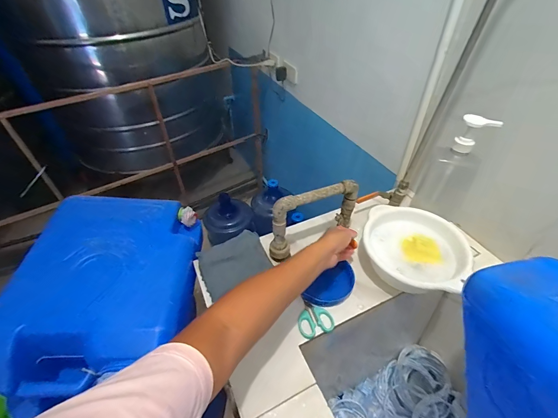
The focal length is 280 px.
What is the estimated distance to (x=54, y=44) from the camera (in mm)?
1547

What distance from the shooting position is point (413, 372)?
2.578ft

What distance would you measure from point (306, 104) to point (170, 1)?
2.865 feet

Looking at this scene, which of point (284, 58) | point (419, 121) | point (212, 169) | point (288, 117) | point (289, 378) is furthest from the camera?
point (212, 169)

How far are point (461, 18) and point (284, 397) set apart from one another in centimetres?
78.8

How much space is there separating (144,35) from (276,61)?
0.965 meters

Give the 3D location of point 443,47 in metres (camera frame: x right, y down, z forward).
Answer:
(0.357, -0.350, 0.617)

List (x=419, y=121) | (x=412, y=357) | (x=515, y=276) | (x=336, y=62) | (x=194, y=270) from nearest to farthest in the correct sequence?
(x=515, y=276) < (x=194, y=270) < (x=419, y=121) < (x=412, y=357) < (x=336, y=62)

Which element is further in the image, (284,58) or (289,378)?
(284,58)

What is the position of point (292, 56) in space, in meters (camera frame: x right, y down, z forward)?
(0.059, -0.697, 1.297)

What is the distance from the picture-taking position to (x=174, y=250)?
0.628 metres

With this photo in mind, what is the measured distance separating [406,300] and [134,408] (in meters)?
0.831

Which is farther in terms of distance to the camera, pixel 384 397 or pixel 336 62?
pixel 336 62

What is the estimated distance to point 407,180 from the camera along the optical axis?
659 millimetres

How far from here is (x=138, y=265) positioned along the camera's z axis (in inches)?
22.76

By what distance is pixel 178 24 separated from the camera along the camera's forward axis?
5.108 ft

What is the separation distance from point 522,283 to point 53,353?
73.3cm

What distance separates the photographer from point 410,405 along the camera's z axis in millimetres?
749

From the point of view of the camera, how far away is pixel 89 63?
62.11 inches

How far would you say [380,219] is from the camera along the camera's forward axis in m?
0.629

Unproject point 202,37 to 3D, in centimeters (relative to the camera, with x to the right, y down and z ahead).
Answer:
(-44.7, -100.7, 166.6)

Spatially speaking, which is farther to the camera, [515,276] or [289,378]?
[289,378]

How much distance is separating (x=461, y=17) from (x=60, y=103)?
1394 millimetres
